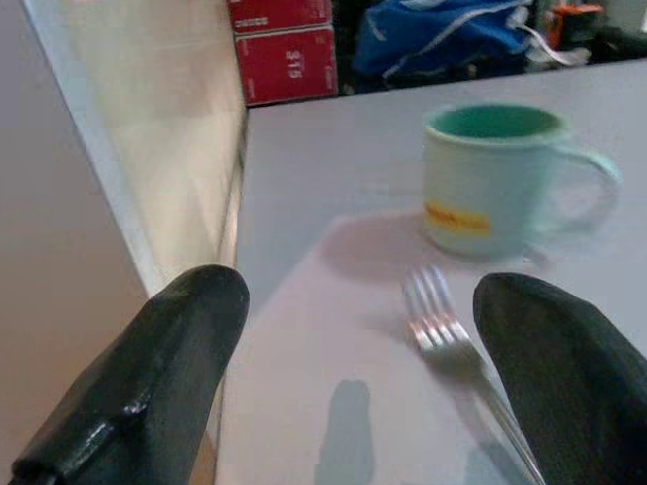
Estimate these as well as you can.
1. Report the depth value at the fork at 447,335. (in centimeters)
That's 22.6 cm.
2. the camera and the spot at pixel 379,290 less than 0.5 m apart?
yes
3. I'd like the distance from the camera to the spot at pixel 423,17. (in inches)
27.3 in.
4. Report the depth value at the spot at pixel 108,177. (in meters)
Close to 0.140 m.
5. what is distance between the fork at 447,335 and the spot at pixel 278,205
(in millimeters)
I get 197 mm.
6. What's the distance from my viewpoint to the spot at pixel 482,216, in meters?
The camera is 0.251 m from the spot at pixel 482,216.
